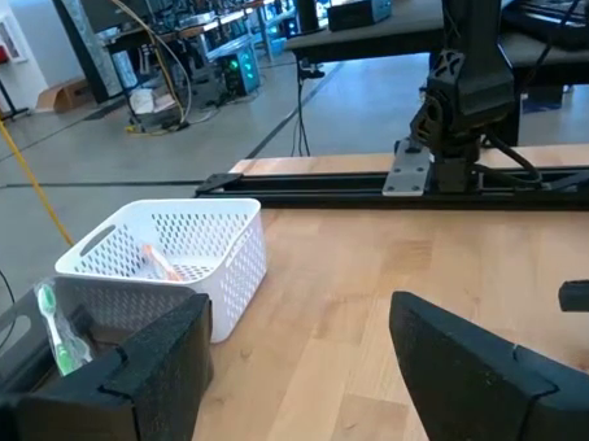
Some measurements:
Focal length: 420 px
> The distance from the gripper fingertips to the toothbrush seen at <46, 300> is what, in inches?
approximately 14.6 inches
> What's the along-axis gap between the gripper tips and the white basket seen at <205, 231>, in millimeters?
approximately 384 millimeters
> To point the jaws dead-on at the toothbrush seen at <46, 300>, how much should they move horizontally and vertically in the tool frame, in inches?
8.6 inches left; 5.7 inches down
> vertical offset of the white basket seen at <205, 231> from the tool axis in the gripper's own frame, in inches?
4.6 inches down
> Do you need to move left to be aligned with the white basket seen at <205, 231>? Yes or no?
yes
